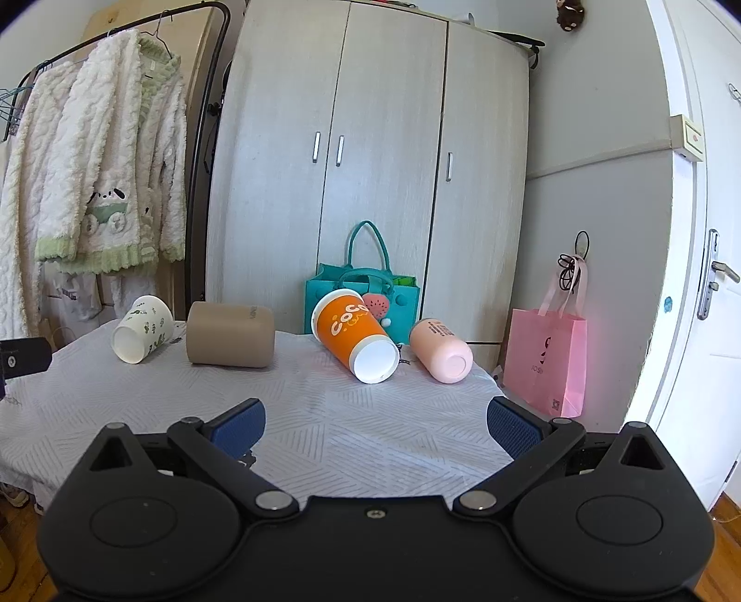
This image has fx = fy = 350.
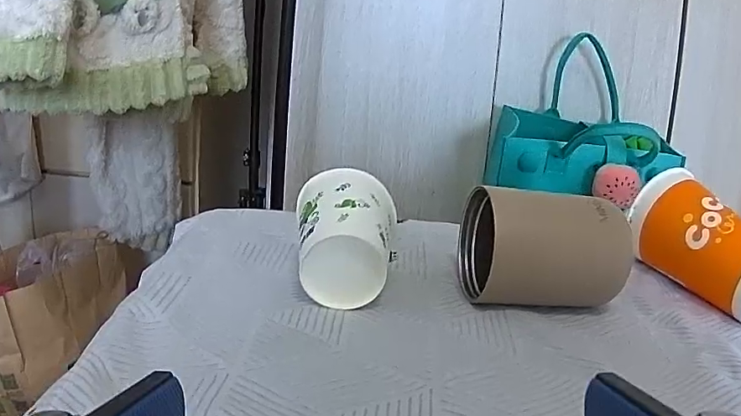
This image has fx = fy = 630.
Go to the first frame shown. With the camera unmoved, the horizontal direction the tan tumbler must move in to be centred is right.
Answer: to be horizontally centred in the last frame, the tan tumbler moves left.
